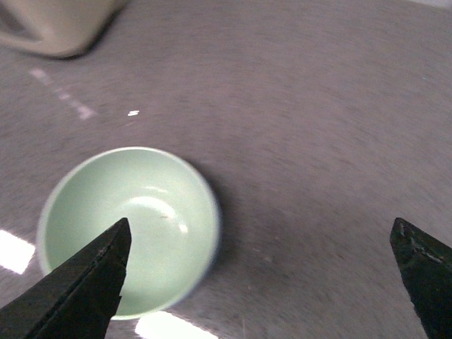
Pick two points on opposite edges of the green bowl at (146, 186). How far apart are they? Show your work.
True size ≈ 14.1 cm
Edge pixels: (60, 181), (202, 275)
Apparent size = sqrt((202 - 60)^2 + (275 - 181)^2) = 170 px
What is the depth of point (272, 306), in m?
0.277
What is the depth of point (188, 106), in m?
0.369
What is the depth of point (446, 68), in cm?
36.1
